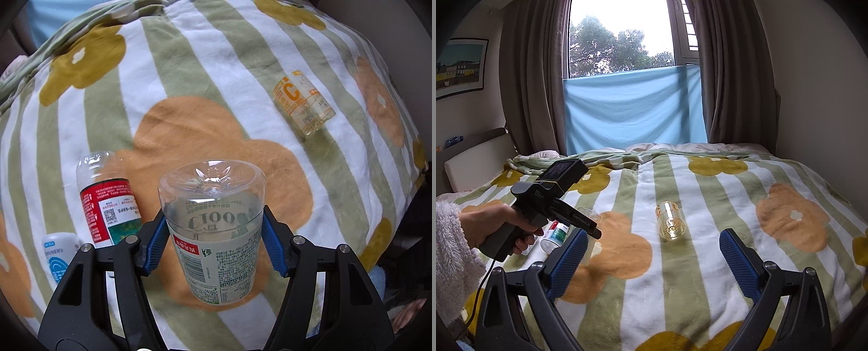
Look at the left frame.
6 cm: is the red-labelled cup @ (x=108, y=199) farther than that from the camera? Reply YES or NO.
YES.
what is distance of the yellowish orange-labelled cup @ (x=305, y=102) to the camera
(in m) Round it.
About 0.17 m.
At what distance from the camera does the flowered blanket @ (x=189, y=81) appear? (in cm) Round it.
About 22 cm.
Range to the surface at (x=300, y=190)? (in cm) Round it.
About 19 cm.
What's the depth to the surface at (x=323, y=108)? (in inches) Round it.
About 7 in.
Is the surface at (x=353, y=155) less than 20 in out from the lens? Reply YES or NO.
YES.
